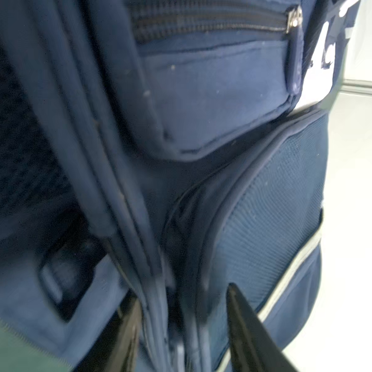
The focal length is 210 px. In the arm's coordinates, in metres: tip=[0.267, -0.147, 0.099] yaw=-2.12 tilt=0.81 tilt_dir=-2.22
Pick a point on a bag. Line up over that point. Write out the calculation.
Bag: at (210, 96)
Where the gripper would land: (182, 300)
Gap right in the image ≈ 0.021 m
Gap up in the image ≈ 0.079 m
Image right, in the arm's axes = (cos(yaw), sin(yaw)) = (cos(-2.12), sin(-2.12)) = (-0.522, -0.853)
Image up, in the arm's axes = (-sin(yaw), cos(yaw)) = (0.853, -0.522)
Move = gap right · image right + gap up · image up = 0.021 · (-0.522, -0.853) + 0.079 · (0.853, -0.522) = (0.056, -0.059) m
Goal = tip + move = (0.267, -0.147) + (0.056, -0.059) = (0.323, -0.206) m
Distance to move = √(0.056² + (-0.059)²) = 0.081 m
Lined up to begin with (within 0.02 m)? 0.081 ≥ 0.02, so no
